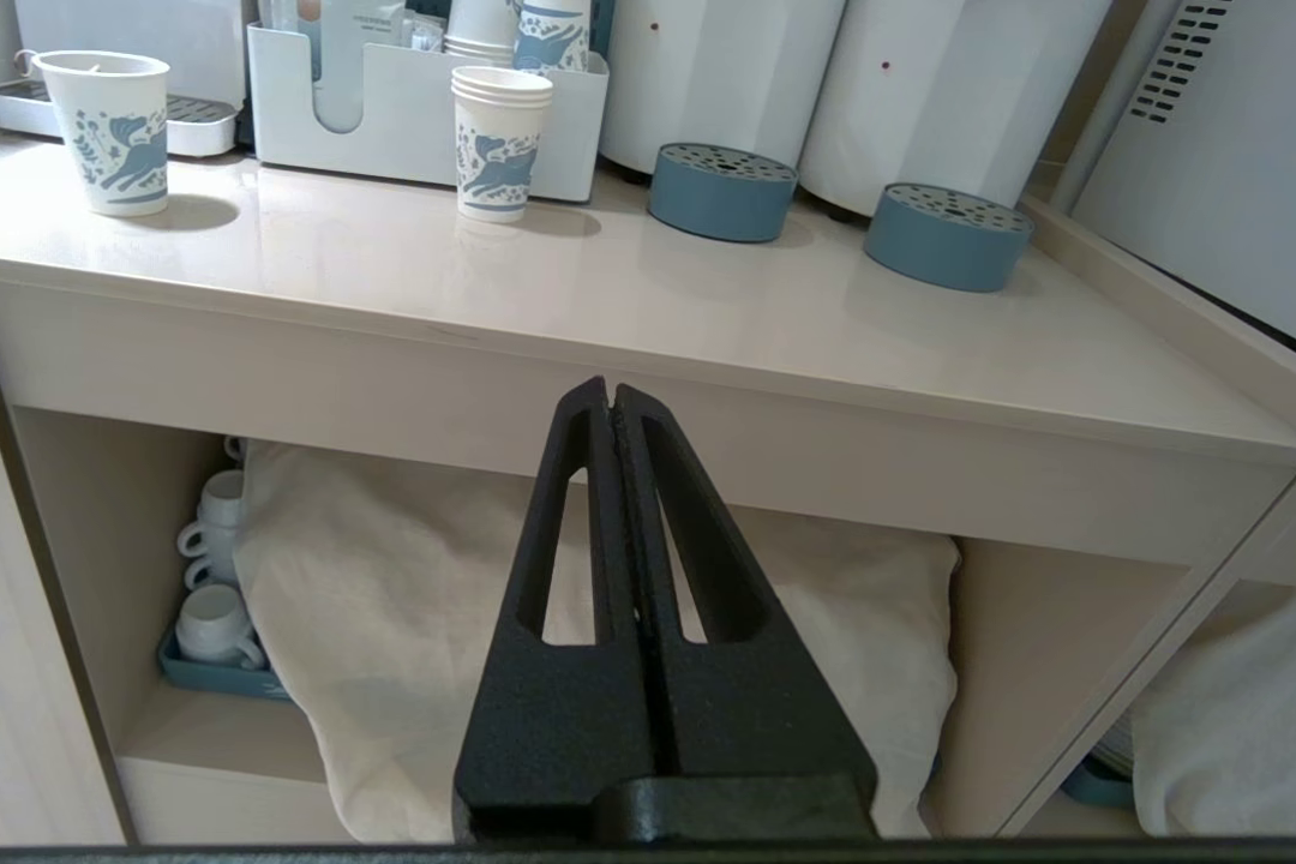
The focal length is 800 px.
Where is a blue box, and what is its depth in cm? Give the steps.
Position in the image: (192, 676)
Edge pixels: (159, 651), (277, 700)
Size in the image = sqrt((277 - 159)^2 + (700 - 651)^2) = 128 px
Real size ≈ 12.6 cm
Distance = focal length * real size / size in the image = 800 * 12.6 / 128 = 78.8 cm
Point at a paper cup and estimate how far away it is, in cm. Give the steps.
Position in the image: (567, 40)
Edge pixels: (516, 36), (589, 36)
Size in the image = 589 - 516 = 73 px
Real size ≈ 5.7 cm
Distance = focal length * real size / size in the image = 800 * 5.7 / 73 = 62.5 cm
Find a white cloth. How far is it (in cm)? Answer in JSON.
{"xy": [375, 553], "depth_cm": 75.1}
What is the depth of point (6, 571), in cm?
57.6
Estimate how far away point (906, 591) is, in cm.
77.0
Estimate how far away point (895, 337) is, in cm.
52.4
